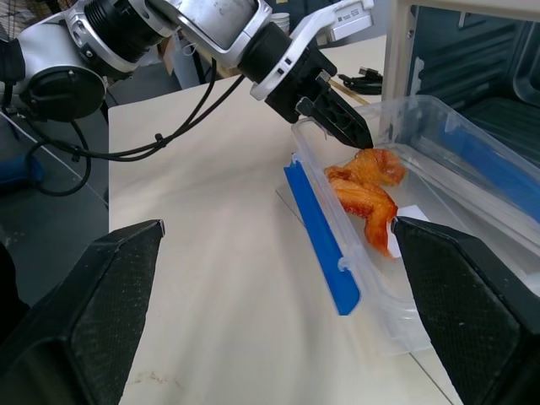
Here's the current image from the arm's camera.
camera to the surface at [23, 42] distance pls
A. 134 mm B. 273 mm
B.
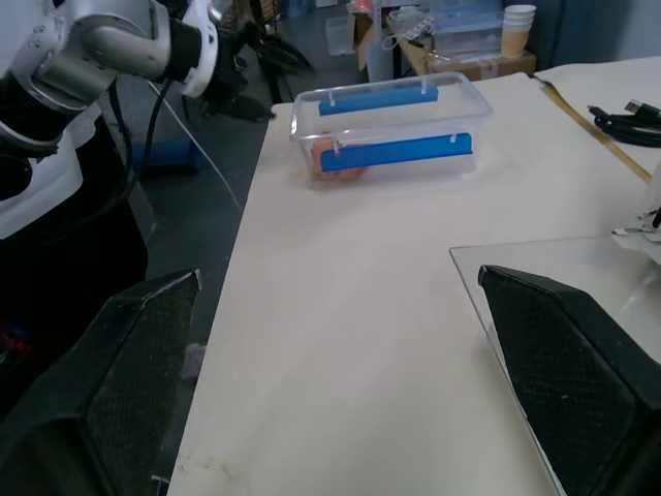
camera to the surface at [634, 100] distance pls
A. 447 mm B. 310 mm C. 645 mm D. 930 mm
A.
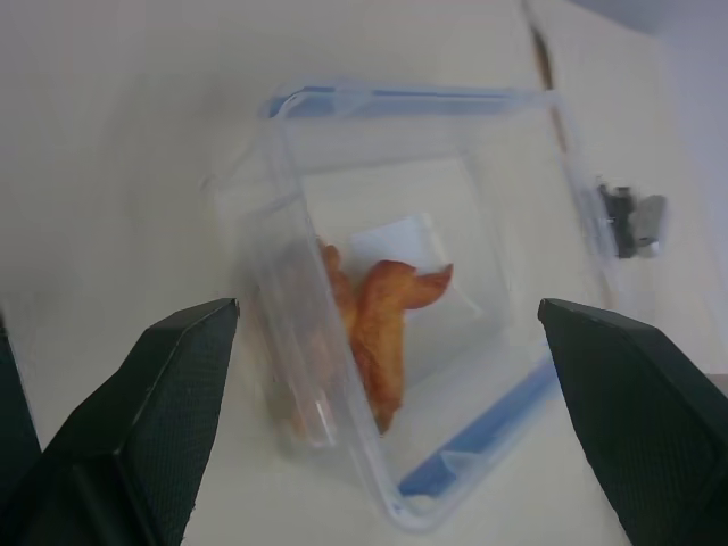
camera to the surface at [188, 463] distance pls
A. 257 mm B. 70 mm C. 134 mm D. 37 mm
B.
